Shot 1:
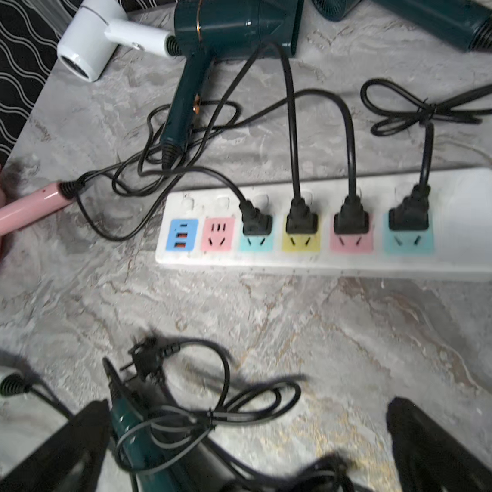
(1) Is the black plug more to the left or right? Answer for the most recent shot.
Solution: right
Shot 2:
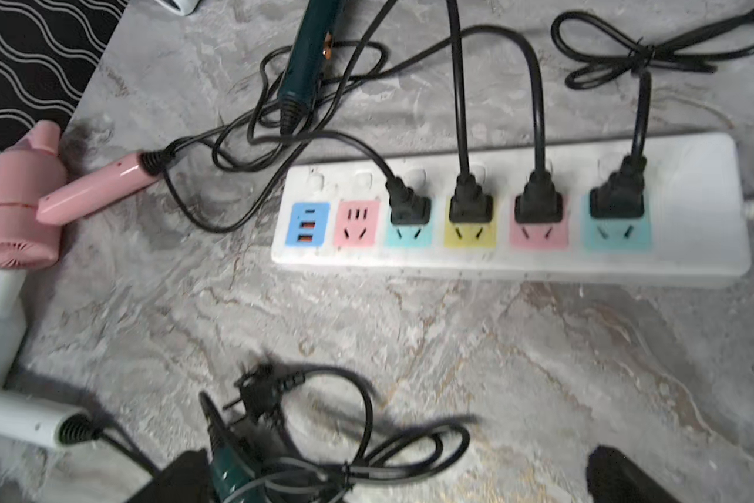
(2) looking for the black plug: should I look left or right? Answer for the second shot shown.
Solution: right
